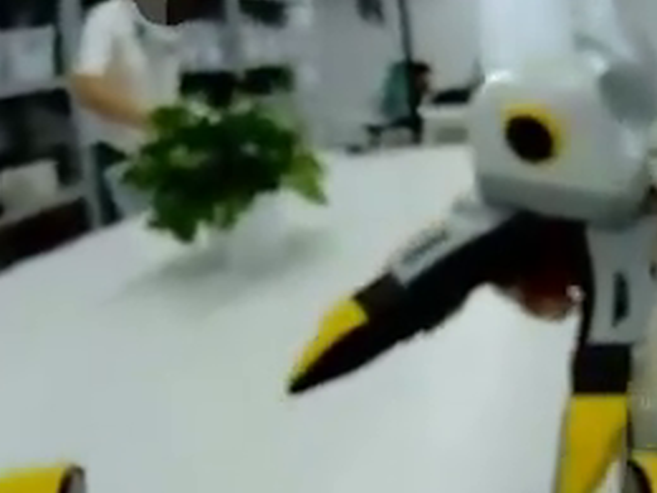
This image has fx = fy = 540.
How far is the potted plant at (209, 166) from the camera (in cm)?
91.2
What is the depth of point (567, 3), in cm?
445.2
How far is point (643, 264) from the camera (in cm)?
19.3
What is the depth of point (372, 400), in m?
0.518
